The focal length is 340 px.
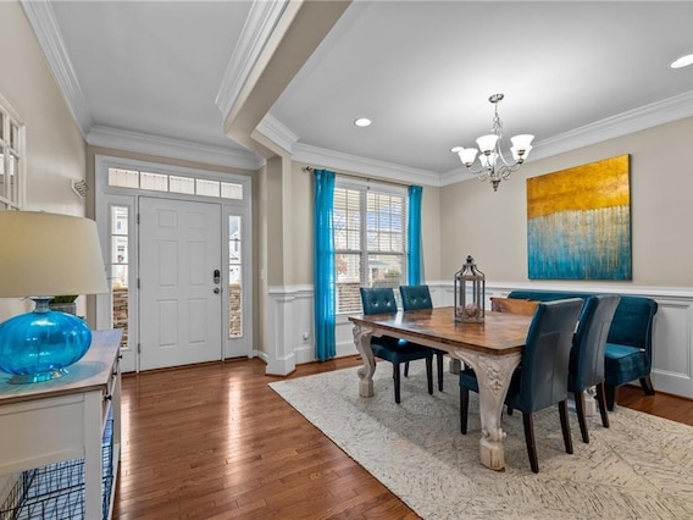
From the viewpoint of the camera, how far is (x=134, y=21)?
2031 mm

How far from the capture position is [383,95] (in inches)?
116

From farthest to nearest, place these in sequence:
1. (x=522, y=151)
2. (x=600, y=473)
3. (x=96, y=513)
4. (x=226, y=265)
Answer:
(x=226, y=265) > (x=522, y=151) > (x=600, y=473) > (x=96, y=513)

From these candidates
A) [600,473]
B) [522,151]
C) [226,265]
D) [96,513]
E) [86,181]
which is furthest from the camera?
[226,265]

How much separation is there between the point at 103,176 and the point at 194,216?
3.31ft

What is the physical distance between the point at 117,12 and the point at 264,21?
0.87 metres

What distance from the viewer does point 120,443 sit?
6.99 ft

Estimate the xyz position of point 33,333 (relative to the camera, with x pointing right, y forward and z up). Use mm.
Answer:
(-1120, 1175, -264)

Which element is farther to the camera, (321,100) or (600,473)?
(321,100)

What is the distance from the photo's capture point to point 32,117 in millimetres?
1891

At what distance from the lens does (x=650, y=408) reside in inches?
114

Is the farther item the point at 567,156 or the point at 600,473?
the point at 567,156

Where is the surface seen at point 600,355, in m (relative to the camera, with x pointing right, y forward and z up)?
(1.77, 2.43, -0.67)

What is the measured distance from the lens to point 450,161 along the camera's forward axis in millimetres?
4928

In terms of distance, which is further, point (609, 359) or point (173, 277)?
point (173, 277)

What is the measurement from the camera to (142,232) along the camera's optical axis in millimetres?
3833

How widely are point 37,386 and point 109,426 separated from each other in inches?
67.5

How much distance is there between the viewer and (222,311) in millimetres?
4308

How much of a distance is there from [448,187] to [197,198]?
12.3 ft

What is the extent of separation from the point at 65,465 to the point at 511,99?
425 cm

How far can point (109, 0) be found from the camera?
6.11ft

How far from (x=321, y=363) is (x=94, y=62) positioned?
3.62 m

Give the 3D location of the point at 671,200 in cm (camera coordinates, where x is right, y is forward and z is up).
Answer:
(300, 323, 55)
